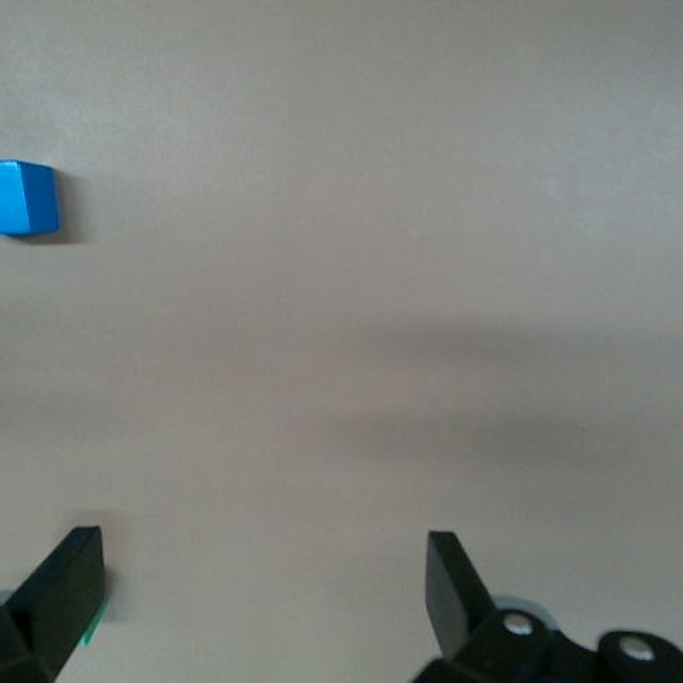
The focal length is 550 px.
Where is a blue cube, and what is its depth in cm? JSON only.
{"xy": [4, 198], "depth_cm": 37.7}
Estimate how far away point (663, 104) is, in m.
0.41
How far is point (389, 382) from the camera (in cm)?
46.2
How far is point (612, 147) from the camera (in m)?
0.42
